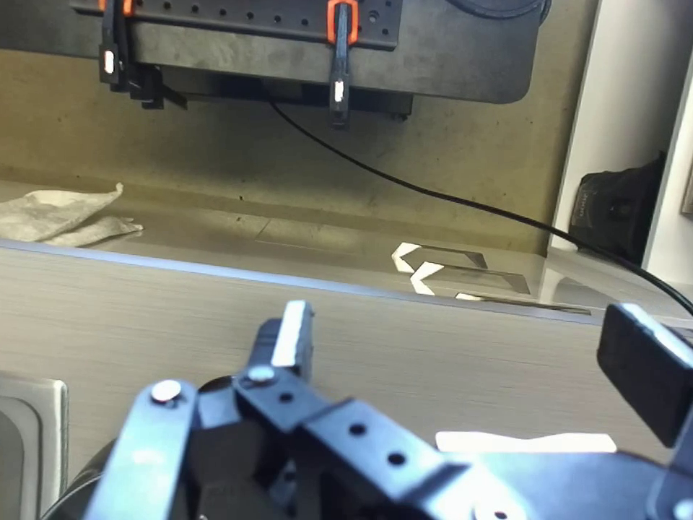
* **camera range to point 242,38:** 52 centimetres.
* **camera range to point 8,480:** 53 centimetres.
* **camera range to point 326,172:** 141 centimetres.
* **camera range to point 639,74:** 114 centimetres.
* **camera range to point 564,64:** 133 centimetres.
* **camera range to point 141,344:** 50 centimetres.
